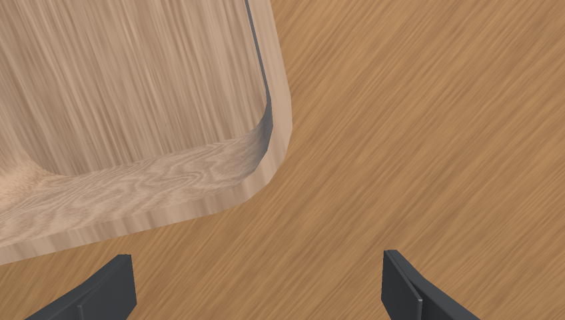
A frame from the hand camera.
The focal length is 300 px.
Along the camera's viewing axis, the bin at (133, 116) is 16cm out.
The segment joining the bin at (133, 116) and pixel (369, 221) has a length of 15cm.
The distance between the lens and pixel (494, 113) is 17cm.
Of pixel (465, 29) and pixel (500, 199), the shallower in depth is pixel (465, 29).
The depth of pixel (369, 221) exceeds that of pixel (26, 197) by 5cm.
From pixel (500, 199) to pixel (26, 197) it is 25cm.
